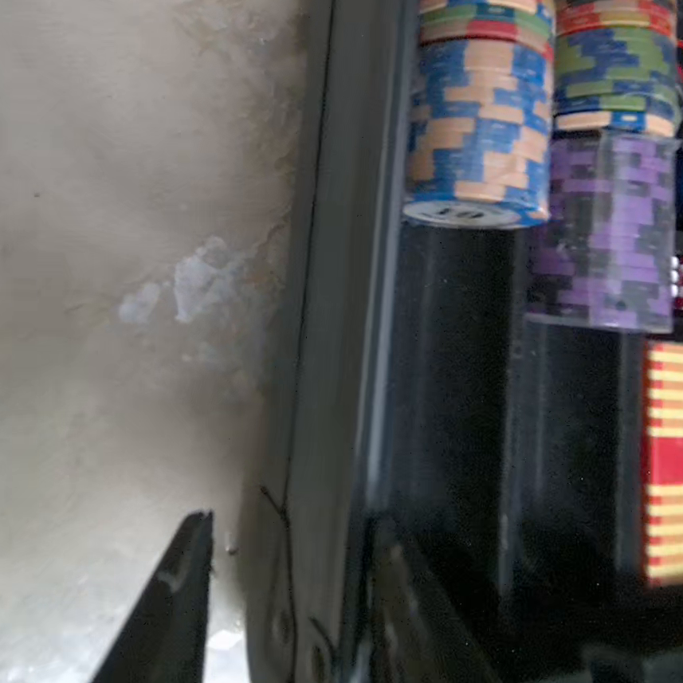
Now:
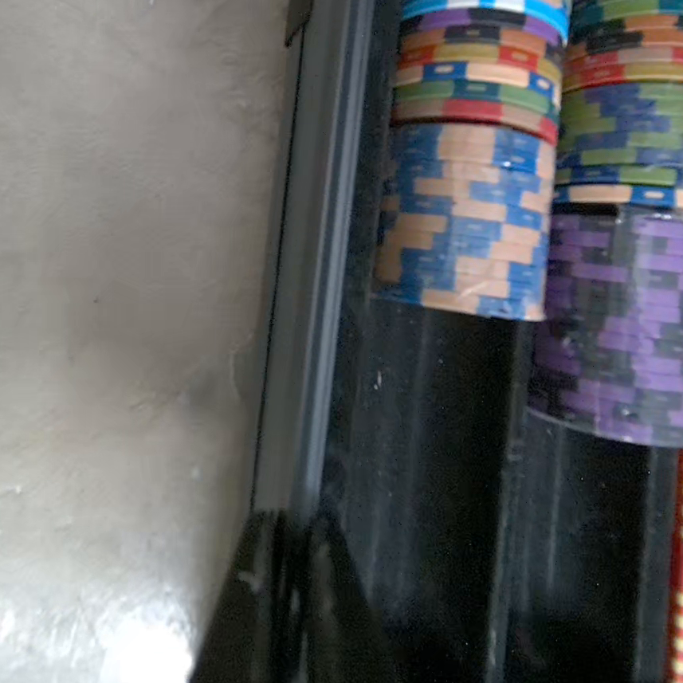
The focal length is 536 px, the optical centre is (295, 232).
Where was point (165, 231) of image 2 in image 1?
[115, 133]
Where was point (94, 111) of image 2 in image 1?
[49, 2]
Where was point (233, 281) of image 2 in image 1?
[183, 192]
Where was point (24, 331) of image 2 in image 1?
out of view
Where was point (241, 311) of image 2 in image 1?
[188, 223]
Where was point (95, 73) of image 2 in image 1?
out of view
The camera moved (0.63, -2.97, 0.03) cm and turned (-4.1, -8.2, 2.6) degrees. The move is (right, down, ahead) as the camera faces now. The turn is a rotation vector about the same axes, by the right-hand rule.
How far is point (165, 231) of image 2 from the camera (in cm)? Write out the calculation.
In image 1: (115, 133)
Lens distortion: small
With the camera's turn undone = (115, 133) rotated by (4.1, 8.2, -2.6) degrees = (190, 104)
Shift in y = 104 - 231 = -127 px
Pixels from centre = 104 - 232 = -128 px
Depth = (focal length * move down - pixels from centre * move ahead) / shift = (536 * (-2.97) - (-128) * 0.03) / (-127) = (-1591.92 - (-3.84)) / (-127) = -1588.08 / (-127) = 12.5 cm
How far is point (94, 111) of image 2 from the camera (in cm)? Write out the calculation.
In image 1: (49, 2)
Lens distortion: small, but non-square pixels can throw off triangulation
Depth by eye: about 12.7 cm
